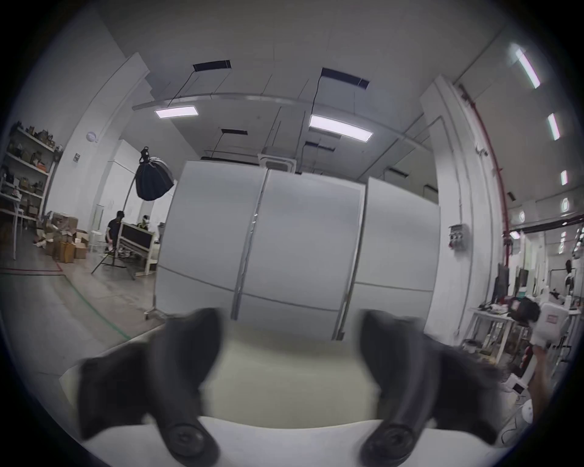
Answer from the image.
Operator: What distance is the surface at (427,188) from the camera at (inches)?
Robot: 273.6 in
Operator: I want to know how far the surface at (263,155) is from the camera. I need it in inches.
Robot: 168.1 in
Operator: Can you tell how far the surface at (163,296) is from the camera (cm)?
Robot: 142.8 cm
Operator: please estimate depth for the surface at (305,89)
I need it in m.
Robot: 3.608 m
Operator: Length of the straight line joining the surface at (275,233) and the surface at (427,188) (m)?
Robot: 9.264 m
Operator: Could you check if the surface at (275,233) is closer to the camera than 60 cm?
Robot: No
